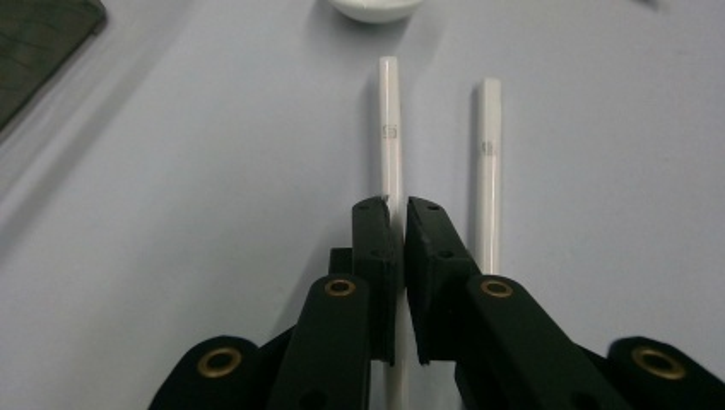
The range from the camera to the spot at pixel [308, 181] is 13.1 centimeters.
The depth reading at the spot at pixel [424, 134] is 13.9 centimeters.
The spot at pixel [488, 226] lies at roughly 12.4 centimeters from the camera.
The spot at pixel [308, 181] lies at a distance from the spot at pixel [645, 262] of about 11.6 centimeters.
